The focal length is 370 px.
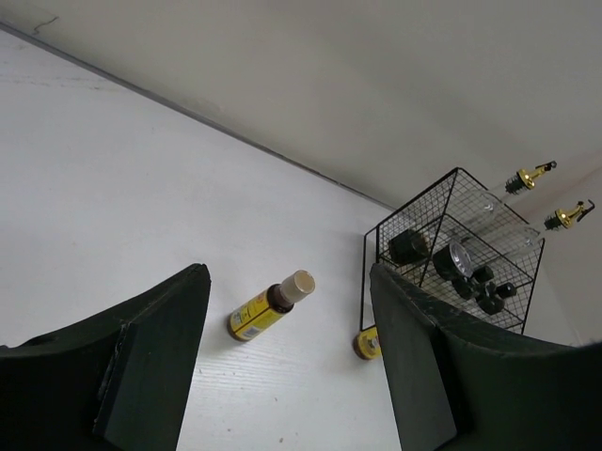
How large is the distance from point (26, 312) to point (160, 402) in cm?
35.3

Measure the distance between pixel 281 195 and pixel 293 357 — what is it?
28.9 cm

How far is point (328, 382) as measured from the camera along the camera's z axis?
0.527 m

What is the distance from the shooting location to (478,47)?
588mm

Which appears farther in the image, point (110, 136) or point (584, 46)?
point (584, 46)

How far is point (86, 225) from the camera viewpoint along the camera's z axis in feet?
1.425

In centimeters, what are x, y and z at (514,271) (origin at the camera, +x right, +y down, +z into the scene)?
(39.9, 7.6, 69.3)

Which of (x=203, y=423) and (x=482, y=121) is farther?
(x=482, y=121)

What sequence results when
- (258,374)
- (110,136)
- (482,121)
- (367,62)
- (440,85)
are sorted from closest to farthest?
(258,374) → (110,136) → (367,62) → (440,85) → (482,121)

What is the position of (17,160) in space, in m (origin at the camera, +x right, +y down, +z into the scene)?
(-0.334, -0.083, 0.425)

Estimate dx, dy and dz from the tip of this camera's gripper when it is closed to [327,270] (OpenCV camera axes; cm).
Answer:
(4.8, 5.2, 49.7)

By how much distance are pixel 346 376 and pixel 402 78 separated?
496 millimetres

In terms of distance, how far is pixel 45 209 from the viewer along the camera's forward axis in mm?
416

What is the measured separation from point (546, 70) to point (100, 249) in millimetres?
753

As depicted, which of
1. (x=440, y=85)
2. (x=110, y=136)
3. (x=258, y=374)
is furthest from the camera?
(x=440, y=85)

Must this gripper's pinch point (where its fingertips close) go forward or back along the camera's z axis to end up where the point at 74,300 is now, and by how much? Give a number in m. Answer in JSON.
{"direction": "forward", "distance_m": 0.239}

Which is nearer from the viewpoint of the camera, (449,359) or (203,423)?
(449,359)

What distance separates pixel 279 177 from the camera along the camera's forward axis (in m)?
0.699

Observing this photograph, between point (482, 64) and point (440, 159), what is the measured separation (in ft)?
0.709

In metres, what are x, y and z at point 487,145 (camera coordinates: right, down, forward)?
(0.384, -0.179, 0.762)

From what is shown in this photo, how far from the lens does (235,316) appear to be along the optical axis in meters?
0.466

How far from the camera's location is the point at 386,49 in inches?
22.87

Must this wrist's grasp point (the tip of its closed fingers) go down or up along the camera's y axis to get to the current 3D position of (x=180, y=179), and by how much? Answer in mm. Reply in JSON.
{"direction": "up", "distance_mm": 93}

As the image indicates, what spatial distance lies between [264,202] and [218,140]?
0.453 ft

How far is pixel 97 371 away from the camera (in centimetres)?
6.8

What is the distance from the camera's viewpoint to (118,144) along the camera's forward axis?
0.518 metres

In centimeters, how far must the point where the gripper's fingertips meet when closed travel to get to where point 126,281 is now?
35.0
